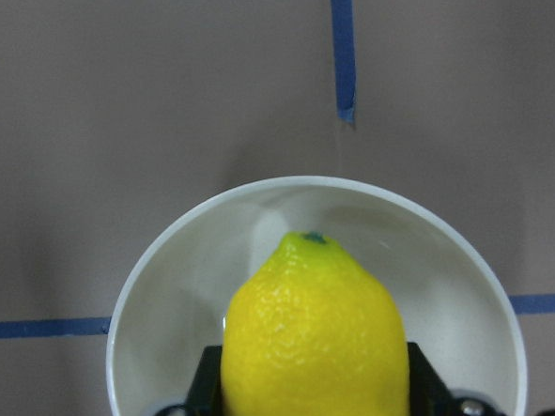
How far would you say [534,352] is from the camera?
22.0 centimetres

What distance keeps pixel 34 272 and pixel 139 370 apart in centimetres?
10.2

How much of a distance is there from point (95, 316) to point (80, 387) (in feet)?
0.143

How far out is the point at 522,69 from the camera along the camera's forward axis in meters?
0.203

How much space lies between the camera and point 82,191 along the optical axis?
232 mm

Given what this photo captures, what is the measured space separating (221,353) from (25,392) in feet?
0.566

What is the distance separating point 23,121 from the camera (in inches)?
9.06

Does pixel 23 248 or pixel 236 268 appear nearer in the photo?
pixel 236 268

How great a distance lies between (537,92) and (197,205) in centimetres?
17.3

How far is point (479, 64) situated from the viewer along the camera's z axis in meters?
0.204

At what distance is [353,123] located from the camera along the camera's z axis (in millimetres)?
213

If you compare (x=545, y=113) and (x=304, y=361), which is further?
(x=545, y=113)

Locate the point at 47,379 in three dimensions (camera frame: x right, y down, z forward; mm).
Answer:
(-132, 99, 248)

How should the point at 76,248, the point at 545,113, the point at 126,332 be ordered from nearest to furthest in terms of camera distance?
the point at 126,332
the point at 545,113
the point at 76,248

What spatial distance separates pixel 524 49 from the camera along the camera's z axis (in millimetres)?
202

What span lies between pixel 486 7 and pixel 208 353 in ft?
0.634

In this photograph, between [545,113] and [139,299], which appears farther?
[545,113]

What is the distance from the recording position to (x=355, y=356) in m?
0.116

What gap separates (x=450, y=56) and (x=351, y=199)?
0.266 feet

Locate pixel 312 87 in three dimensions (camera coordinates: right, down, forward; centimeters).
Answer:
(1.7, -5.9, 21.3)

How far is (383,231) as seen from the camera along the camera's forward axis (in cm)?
21.3

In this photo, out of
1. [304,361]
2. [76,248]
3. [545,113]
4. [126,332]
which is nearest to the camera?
[304,361]

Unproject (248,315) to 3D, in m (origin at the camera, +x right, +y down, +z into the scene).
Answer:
(-0.008, 0.031, 0.126)
